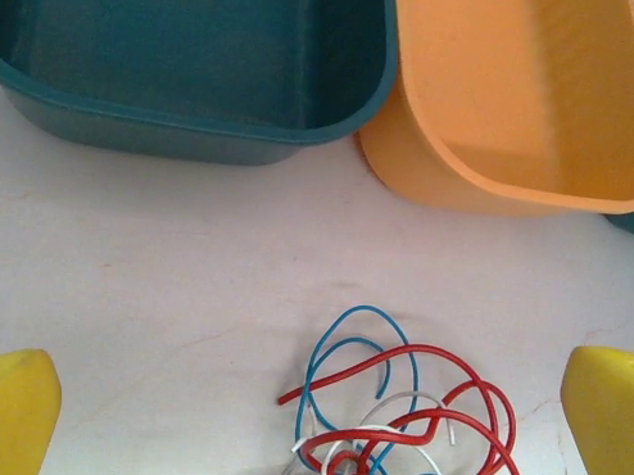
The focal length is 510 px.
* **sideways move to the orange bin at pixel [521, 111] (millimetres):** right 136
* **gripper tip distance to the dark teal bin at pixel [193, 19] (millimetres):** 202
* **forward gap from the fingertips along the approach axis to the orange bin at pixel [521, 111] (millimetres):** 239
